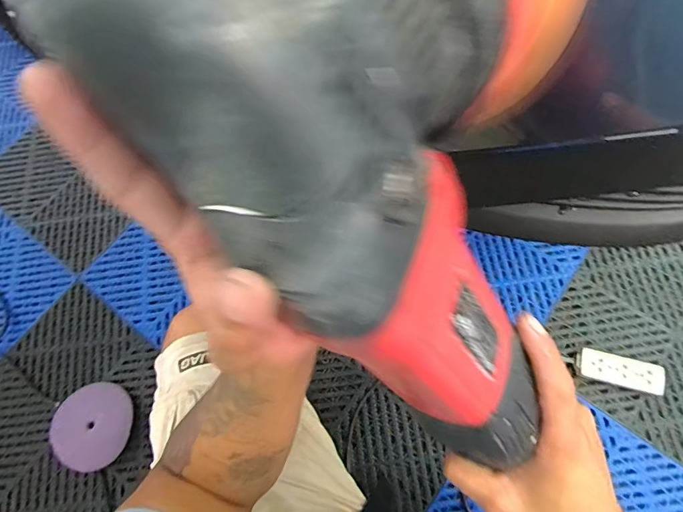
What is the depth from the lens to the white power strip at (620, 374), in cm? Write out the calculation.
Edge pixels: (575, 360), (666, 382)
Actual span parallel to the image plane ≈ 16.2 cm
Apparent span = √((666 - 575)² + (382 - 360)²) = 94 px
Focal length ≈ 420 px
Distance = focal length · actual span / apparent span = 420 · 16.2 / 94 = 72.4 cm
